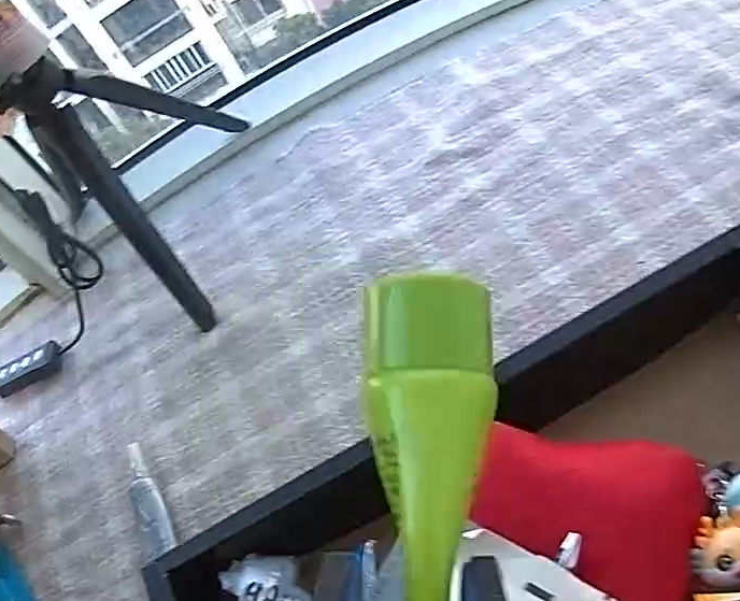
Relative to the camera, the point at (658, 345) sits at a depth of 10.9 in.
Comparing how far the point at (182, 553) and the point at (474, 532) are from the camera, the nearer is the point at (474, 532).
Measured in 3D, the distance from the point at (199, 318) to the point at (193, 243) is 2.9 in.
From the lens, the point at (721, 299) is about 10.7 in away.
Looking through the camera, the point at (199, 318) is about 15.2 in away.
